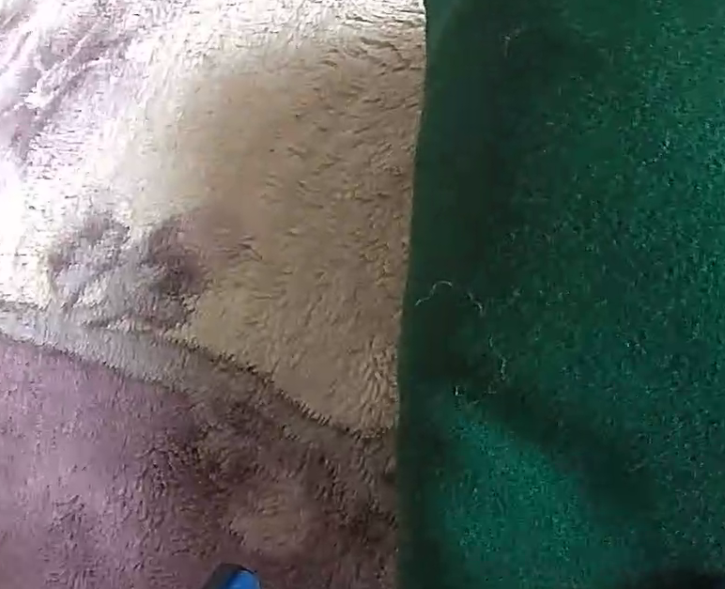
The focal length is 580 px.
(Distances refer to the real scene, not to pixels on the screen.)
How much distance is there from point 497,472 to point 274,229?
0.136 meters

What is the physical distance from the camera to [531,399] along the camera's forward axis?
0.104 meters

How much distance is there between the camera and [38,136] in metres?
0.266

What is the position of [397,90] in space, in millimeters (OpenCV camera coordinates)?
(11, -81, 218)

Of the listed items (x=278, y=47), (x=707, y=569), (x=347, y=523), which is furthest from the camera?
(x=278, y=47)

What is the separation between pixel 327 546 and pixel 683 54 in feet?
0.567

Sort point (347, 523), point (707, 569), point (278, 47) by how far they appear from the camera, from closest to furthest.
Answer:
point (707, 569) < point (347, 523) < point (278, 47)

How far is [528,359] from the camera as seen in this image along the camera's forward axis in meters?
0.105

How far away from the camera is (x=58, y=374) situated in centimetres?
22.1

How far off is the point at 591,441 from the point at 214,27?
0.252 meters

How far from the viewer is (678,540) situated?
88mm

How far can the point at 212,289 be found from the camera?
0.211 m

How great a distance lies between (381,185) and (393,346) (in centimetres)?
5.9

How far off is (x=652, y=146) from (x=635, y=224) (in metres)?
0.016

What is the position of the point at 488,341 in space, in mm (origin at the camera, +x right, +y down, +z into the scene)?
(24, 9, 110)

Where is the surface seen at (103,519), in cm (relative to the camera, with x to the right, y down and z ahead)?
(-10.6, 8.1, 19.9)

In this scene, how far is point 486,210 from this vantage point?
11.4 centimetres

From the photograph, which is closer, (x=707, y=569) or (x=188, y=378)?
(x=707, y=569)

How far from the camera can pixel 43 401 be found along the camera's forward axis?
0.721 feet

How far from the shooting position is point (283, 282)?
8.07 inches

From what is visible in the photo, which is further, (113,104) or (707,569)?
(113,104)

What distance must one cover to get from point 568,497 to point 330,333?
0.112 meters
